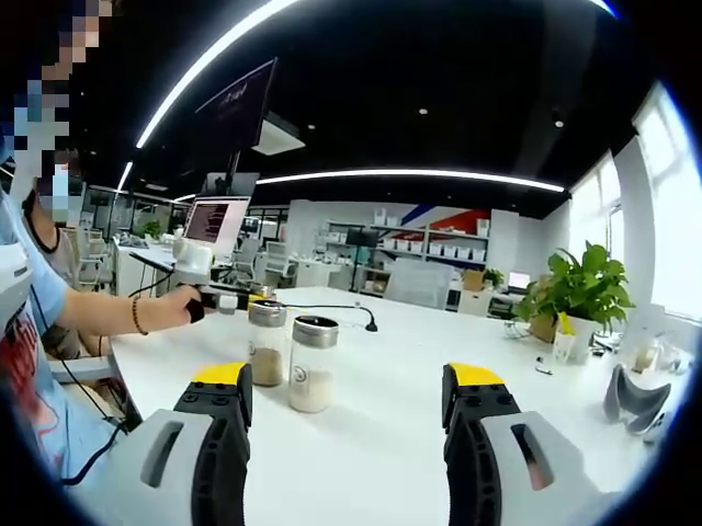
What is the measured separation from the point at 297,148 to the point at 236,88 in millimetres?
3196

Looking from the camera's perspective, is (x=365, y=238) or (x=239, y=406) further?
(x=365, y=238)

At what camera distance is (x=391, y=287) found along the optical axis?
5.536ft

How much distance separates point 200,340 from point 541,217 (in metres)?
6.042

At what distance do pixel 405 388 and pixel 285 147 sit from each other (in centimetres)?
379.4

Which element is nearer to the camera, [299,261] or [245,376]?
[245,376]

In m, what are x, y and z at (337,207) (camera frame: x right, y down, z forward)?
(-0.274, -1.326, 5.479)

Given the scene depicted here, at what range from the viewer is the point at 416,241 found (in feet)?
16.981

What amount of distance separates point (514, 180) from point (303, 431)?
162.96 inches

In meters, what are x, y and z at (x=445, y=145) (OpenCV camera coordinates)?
(1.432, -1.732, 2.882)

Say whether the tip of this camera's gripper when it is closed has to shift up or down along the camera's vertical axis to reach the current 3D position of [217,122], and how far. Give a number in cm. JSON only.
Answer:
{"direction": "up", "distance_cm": 60.3}

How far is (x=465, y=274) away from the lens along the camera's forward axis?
2765 mm

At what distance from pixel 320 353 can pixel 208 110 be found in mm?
1076

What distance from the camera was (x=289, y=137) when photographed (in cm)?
296.1

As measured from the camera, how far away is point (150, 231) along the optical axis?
2198 millimetres

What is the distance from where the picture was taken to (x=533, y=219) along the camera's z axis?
389.4 centimetres

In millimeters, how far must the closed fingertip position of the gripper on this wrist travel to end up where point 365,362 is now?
343

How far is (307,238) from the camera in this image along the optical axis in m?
5.438

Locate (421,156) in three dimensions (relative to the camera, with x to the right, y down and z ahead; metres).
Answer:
(1.204, -1.756, 3.398)

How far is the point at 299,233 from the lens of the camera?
545.3 cm

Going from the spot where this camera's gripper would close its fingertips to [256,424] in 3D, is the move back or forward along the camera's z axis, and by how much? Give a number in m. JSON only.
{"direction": "forward", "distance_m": 0.076}

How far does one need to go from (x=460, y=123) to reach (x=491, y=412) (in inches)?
124.12

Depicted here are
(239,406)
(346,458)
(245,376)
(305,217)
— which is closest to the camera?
(239,406)

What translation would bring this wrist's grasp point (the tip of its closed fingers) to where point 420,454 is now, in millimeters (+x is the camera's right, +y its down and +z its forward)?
(70, 160, 56)

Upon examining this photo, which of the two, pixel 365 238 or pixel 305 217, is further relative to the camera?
pixel 305 217

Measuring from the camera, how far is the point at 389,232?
5.417 m

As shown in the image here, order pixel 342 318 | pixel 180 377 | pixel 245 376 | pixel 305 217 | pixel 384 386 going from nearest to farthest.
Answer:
1. pixel 245 376
2. pixel 180 377
3. pixel 384 386
4. pixel 342 318
5. pixel 305 217
